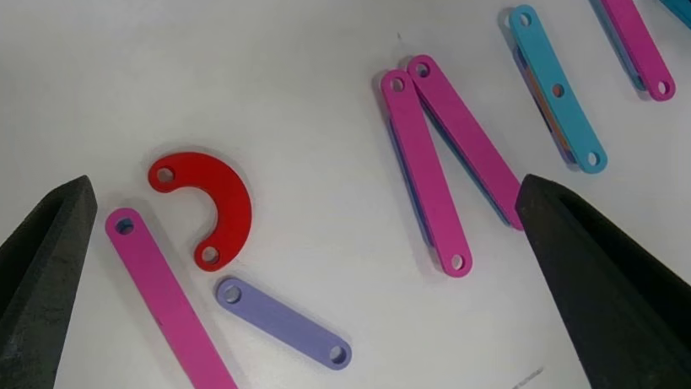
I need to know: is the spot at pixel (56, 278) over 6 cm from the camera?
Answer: yep
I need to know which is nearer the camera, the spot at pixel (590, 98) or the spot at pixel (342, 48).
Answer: spot at pixel (342, 48)
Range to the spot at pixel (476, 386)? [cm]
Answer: 34.7
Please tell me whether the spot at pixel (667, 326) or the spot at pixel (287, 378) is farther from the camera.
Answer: spot at pixel (287, 378)
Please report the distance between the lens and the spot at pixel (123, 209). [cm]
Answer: 27.3
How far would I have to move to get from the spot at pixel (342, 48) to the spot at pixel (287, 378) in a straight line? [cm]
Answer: 19.8
